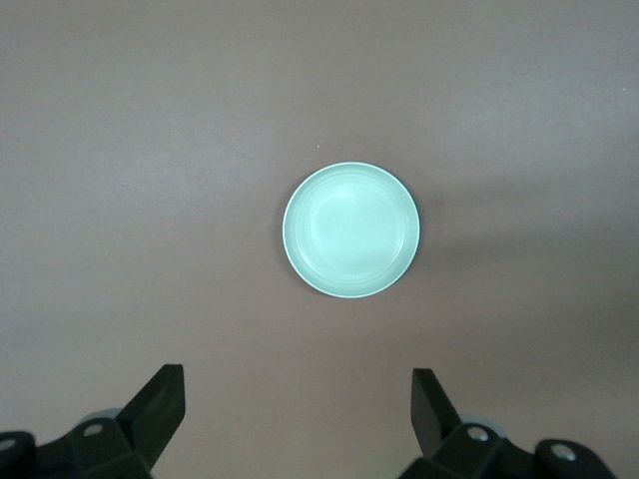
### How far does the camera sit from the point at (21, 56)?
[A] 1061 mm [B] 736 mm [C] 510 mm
C

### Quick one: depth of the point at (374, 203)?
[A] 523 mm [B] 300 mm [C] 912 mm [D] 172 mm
A

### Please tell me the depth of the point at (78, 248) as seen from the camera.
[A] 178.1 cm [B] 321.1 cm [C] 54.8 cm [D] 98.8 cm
C

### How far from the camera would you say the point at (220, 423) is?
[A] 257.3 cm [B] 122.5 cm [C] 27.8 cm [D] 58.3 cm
D

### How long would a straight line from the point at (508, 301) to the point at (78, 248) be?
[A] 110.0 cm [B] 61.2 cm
B

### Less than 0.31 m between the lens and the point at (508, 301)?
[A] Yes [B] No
B

